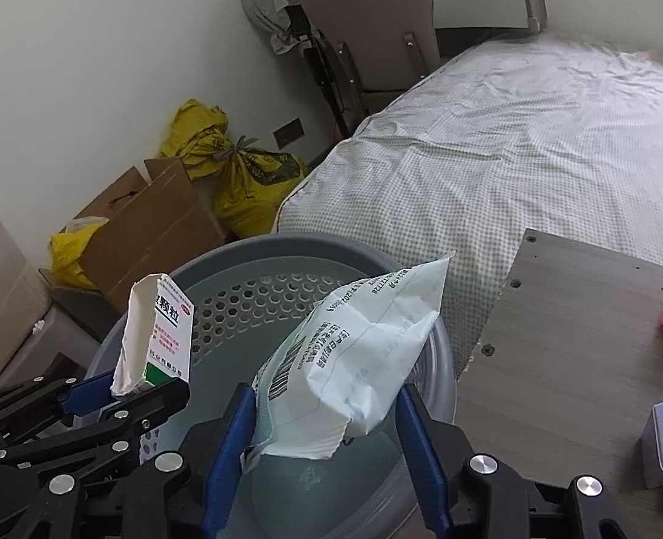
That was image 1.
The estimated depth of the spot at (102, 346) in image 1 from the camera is 259 millimeters.
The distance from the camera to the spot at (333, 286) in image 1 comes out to 307 millimeters.
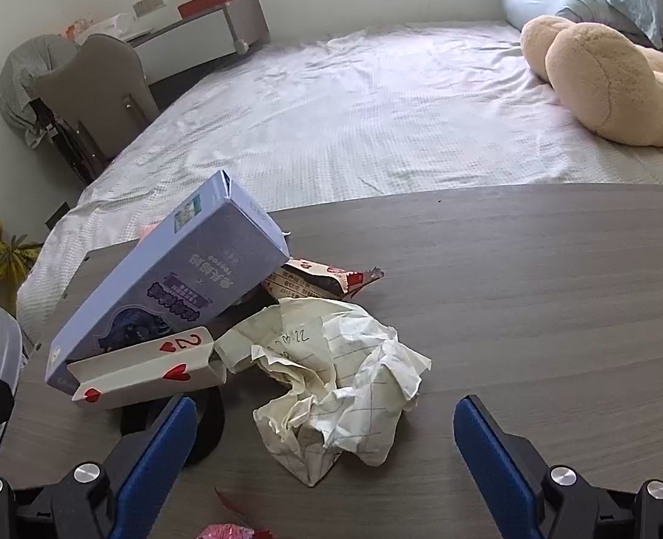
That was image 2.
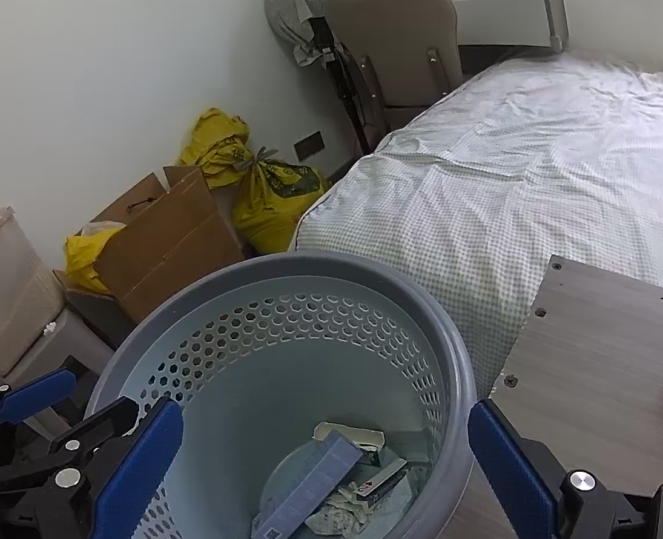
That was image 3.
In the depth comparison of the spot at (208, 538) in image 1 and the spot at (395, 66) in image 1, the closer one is the spot at (208, 538) in image 1.
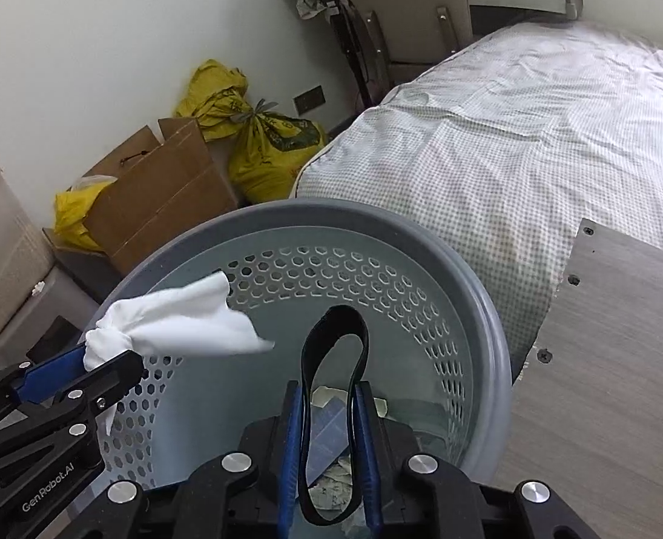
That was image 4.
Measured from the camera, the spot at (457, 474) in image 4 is 68 millimeters away.
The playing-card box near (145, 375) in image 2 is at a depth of 148 millimeters.
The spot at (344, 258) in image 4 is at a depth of 274 millimeters.
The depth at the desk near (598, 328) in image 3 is 192 millimeters.
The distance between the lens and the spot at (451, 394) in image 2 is 150 millimeters.
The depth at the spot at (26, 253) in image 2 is 1041 millimeters.
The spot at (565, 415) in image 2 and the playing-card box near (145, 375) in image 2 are 188 millimeters apart.
